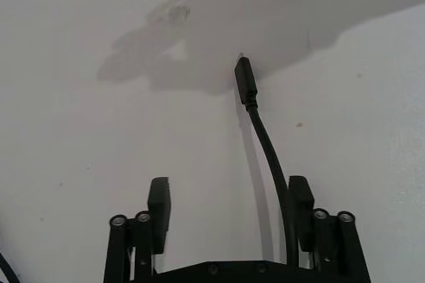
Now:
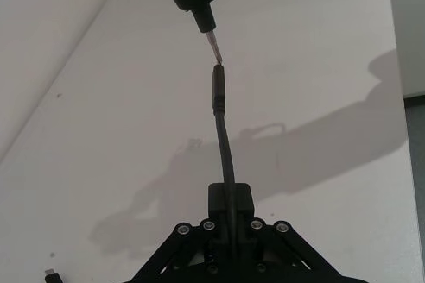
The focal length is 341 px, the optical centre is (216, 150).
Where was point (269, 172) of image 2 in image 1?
[293, 51]
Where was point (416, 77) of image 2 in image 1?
out of view
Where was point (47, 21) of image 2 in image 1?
out of view
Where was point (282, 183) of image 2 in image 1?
[315, 67]
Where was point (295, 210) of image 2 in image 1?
[335, 110]
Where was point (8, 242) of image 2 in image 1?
out of view
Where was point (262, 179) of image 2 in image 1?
[282, 61]
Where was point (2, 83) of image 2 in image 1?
out of view
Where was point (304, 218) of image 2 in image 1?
[349, 123]
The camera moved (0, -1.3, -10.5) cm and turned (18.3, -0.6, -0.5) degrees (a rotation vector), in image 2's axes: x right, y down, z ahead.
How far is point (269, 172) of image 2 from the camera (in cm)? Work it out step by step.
Same point in image 1: (293, 51)
Lens distortion: small
With the camera's turn undone = (293, 51) rotated by (-18.3, 0.6, 0.5) degrees = (294, 163)
Parallax in x = 294 − 269 = 25 px
Pixels from centre = 294 − 216 = 78 px
Depth = (focal length × move right − pixels from centre × move ahead) / parallax = (341 × 0 − 78 × (-10.5)) / 25 = (0 − (-819)) / 25 = 819 / 25 = 32.8 cm
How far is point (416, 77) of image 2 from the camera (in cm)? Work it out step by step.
Same point in image 1: out of view, so can't triangulate
Depth by eye ≈ 106.1 cm
